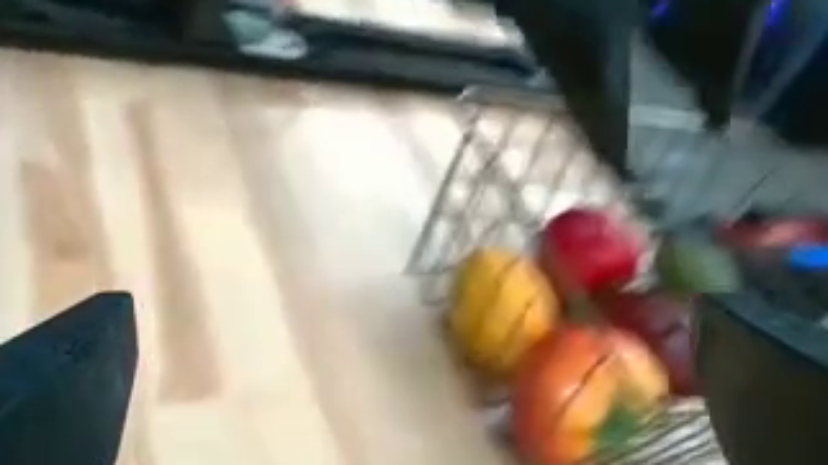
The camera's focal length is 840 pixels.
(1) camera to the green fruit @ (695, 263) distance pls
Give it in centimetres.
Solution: ~59.0 cm
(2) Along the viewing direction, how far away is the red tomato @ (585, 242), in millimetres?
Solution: ~529 mm
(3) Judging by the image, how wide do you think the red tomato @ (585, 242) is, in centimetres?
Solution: ~6.4 cm
